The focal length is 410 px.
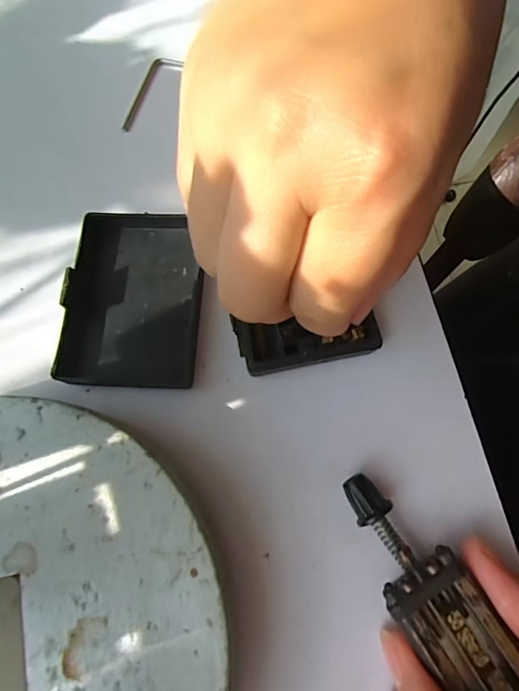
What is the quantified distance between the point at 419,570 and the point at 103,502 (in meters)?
0.107

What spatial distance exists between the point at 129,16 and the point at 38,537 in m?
0.281

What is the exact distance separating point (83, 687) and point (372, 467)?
0.117 m

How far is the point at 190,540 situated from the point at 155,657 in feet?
0.108

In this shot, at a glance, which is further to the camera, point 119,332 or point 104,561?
point 119,332

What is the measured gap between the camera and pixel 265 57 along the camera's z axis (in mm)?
85

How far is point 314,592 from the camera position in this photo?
14.9 cm

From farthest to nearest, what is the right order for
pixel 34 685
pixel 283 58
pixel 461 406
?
pixel 461 406 > pixel 34 685 > pixel 283 58

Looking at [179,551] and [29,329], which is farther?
[29,329]

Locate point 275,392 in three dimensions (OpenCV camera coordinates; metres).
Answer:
(0.007, 0.020, 0.172)

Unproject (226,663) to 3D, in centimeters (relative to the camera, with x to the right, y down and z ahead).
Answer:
(-1.0, 9.4, 12.1)

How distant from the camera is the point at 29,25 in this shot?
0.799 ft

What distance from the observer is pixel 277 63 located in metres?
0.084

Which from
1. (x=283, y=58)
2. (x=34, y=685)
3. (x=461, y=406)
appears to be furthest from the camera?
(x=461, y=406)

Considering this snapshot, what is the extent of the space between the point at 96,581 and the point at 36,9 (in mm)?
316

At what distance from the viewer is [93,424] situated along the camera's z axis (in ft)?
0.476

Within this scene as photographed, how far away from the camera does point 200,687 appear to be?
4.71 inches

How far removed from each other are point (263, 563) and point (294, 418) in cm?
5.5

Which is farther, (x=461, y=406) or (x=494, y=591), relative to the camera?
(x=461, y=406)

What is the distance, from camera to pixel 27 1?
9.90 inches

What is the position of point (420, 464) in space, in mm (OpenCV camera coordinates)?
(63, 47, 159)

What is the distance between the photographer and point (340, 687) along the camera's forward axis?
140 mm

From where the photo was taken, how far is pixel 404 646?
131 mm
